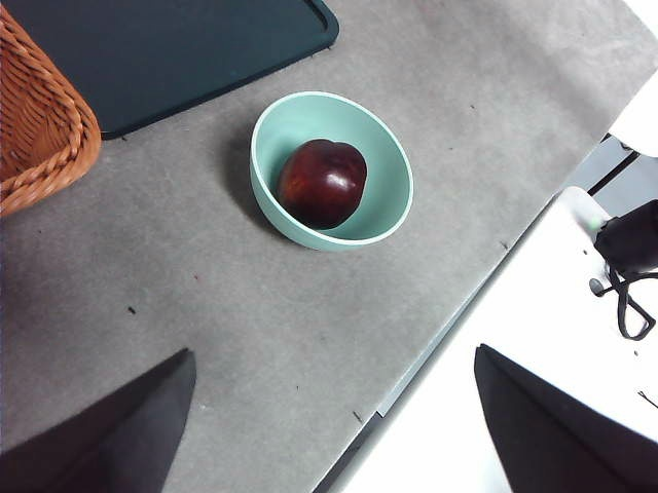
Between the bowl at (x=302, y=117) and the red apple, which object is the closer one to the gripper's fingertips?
The red apple.
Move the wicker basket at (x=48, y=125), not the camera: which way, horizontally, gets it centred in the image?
Right.
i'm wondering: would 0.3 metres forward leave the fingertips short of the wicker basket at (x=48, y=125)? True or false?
False.
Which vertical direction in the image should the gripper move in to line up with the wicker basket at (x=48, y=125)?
Up.
